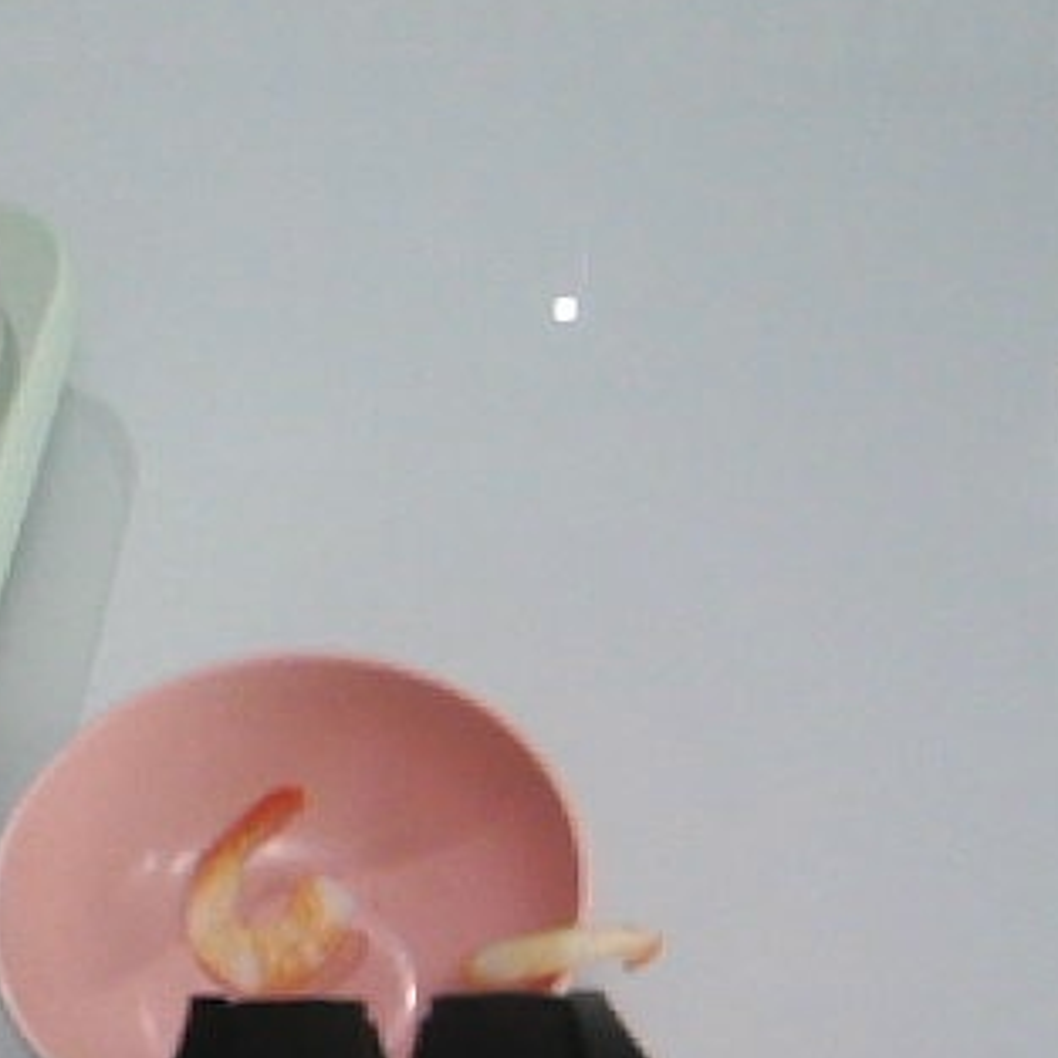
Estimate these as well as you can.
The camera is 37 cm above the table.
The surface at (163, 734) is 5 cm above the table.
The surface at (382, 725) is 4 cm above the table.
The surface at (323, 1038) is 28 cm above the table.
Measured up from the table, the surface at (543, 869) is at 4 cm.
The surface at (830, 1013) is 0 cm above the table.
